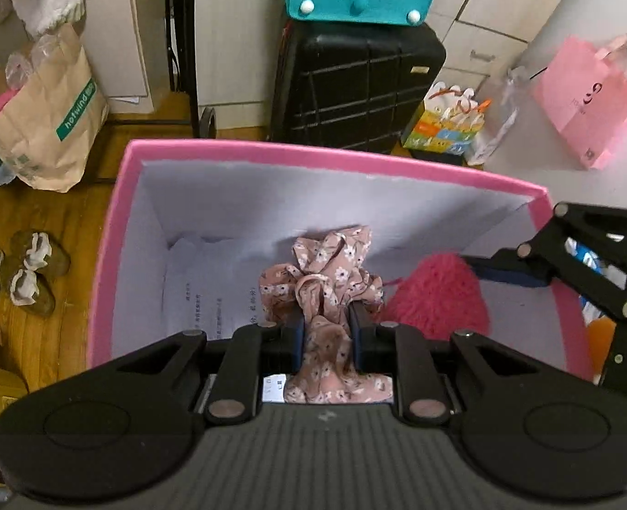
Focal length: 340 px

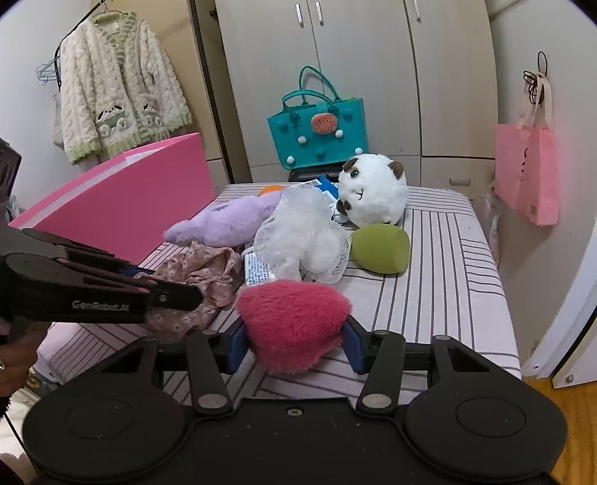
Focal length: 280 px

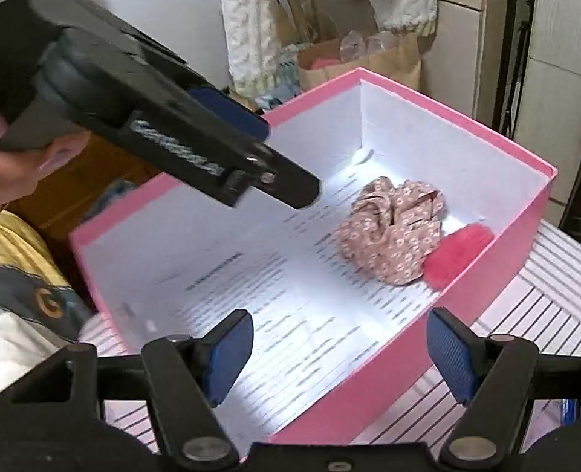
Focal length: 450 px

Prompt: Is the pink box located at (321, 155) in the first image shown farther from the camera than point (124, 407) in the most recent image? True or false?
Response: false

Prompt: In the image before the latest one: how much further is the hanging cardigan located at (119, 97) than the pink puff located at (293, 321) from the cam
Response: 60.6cm

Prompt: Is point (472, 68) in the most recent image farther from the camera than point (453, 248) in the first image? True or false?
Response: true

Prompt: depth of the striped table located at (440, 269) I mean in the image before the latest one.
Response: 20.8cm

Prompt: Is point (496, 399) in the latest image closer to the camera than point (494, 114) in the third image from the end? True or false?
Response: true

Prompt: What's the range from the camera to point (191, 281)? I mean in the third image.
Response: 37.5cm

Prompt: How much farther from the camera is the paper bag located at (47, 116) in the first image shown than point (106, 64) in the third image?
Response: 39.1cm

